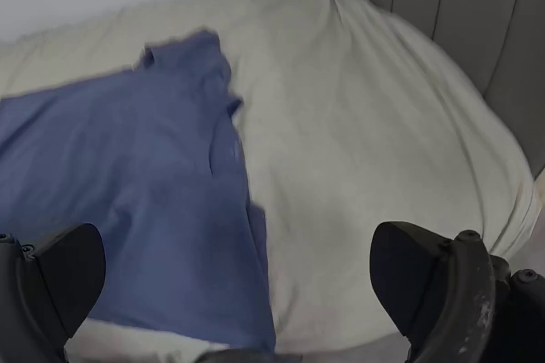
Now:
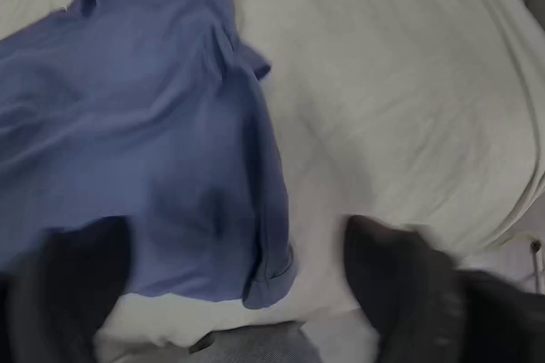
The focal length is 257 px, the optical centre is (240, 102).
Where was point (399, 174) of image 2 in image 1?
[343, 249]
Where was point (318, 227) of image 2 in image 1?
[282, 280]
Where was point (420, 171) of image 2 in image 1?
[360, 247]
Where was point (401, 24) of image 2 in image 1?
[361, 138]
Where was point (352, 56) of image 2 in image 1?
[318, 168]
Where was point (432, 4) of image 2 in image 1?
[392, 116]
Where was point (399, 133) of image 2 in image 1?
[346, 221]
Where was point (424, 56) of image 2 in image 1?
[375, 163]
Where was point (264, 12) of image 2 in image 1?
[259, 134]
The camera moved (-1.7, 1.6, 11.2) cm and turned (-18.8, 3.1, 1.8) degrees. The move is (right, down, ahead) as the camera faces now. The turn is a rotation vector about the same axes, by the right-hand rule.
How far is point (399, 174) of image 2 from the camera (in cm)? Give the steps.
Match in image 1: (343, 249)
Lens distortion: too large to triangulate
Depth ≈ 15.8 cm
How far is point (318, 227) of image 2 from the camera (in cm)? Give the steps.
Match in image 1: (282, 280)
Lens distortion: too large to triangulate
Depth ≈ 15.0 cm
